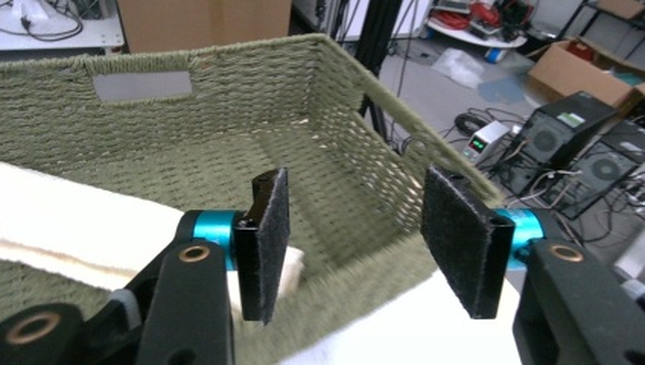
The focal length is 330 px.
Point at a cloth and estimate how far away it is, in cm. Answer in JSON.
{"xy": [85, 231], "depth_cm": 25.4}
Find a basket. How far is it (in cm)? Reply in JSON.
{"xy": [175, 151], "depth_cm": 36.1}
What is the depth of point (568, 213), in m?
1.355
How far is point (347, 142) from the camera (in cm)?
37.5
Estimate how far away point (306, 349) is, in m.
0.254
